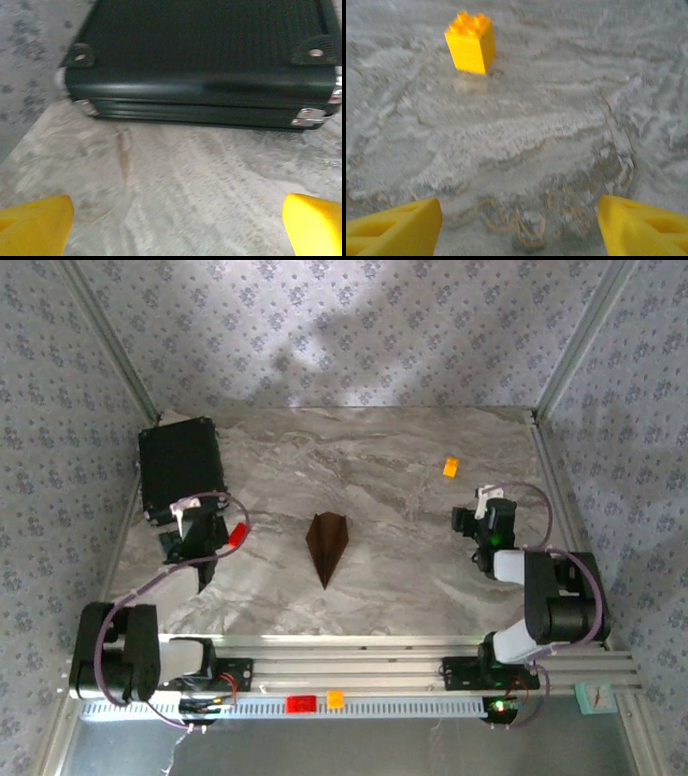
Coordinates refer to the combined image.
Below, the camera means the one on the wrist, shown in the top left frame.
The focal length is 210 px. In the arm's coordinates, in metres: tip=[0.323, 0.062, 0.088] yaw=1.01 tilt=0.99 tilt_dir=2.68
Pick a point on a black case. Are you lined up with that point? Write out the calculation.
Black case: pixel (197, 53)
Spot straight below the gripper: (190, 224)
Gap right in the image ≈ 0.015 m
Gap up in the image ≈ 0.099 m
Image right, in the arm's axes = (cos(yaw), sin(yaw)) = (cos(1.01), sin(1.01)) = (0.532, 0.847)
Image up, in the arm's axes = (-sin(yaw), cos(yaw)) = (-0.847, 0.532)
Move = gap right × image right + gap up × image up = 0.015 × (0.532, 0.847) + 0.099 × (-0.847, 0.532) = (-0.076, 0.065) m
New position = tip + move = (0.323, 0.062) + (-0.076, 0.065) = (0.247, 0.127) m
Distance to move = √((-0.076)² + 0.065²) = 0.100 m
Lined up (within 0.02 m)? 0.100 ≥ 0.02, so no
